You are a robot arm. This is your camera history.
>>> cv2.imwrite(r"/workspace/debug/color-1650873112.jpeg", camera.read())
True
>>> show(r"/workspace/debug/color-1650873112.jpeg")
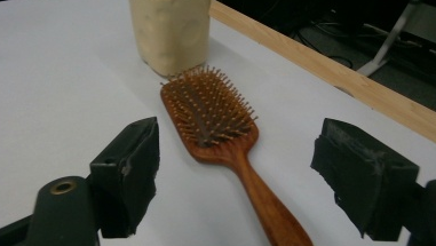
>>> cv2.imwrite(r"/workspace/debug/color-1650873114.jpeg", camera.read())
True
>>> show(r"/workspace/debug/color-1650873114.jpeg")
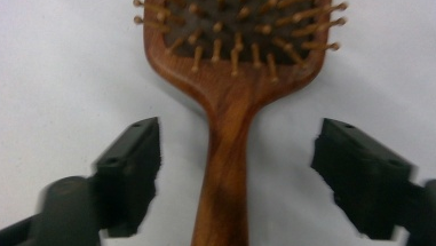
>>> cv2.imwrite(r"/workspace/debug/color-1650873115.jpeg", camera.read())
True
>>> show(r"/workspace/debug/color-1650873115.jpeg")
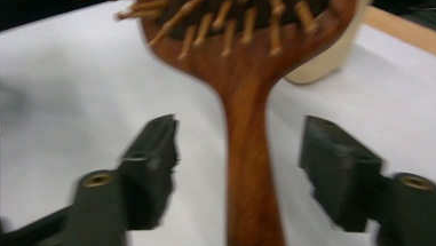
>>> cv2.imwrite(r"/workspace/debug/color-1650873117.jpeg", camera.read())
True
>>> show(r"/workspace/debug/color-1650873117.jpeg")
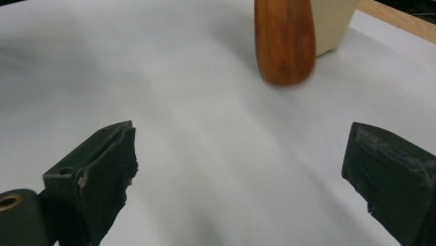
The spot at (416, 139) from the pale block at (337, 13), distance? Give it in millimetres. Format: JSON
{"result_mm": 145}

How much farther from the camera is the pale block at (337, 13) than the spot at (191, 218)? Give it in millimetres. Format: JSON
{"result_mm": 80}

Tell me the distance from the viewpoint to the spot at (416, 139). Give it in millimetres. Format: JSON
{"result_mm": 224}

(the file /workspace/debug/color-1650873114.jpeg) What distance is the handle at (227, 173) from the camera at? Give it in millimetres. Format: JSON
{"result_mm": 107}

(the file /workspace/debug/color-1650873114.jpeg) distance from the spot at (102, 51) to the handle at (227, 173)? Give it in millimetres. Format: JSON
{"result_mm": 81}

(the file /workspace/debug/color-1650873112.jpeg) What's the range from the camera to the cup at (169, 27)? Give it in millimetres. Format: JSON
{"result_mm": 285}

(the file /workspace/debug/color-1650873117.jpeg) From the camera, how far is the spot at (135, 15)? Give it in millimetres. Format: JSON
{"result_mm": 384}

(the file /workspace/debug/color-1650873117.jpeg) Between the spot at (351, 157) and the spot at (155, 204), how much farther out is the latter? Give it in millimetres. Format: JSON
{"result_mm": 99}

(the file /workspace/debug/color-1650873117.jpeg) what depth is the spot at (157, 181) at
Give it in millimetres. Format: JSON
{"result_mm": 200}

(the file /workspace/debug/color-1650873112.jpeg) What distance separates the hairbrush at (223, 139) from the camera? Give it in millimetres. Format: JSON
{"result_mm": 255}

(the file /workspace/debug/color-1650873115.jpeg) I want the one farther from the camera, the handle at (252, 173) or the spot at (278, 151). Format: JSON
{"result": "spot at (278, 151)"}

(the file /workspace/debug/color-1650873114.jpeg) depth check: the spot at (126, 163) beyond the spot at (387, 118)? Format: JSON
{"result": false}

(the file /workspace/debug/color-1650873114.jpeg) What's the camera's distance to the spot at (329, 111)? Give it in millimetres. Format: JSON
{"result_mm": 125}

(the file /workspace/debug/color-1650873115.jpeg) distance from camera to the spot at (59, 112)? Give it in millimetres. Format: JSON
{"result_mm": 285}

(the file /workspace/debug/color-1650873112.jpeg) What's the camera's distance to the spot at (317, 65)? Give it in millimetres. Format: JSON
{"result_mm": 424}

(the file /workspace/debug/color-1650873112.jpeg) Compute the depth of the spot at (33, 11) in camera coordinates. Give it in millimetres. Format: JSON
{"result_mm": 442}

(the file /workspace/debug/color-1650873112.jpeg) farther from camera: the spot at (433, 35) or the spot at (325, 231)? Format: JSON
{"result": "spot at (433, 35)"}

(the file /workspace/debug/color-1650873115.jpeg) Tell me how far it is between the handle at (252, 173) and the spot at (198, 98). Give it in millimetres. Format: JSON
{"result_mm": 210}

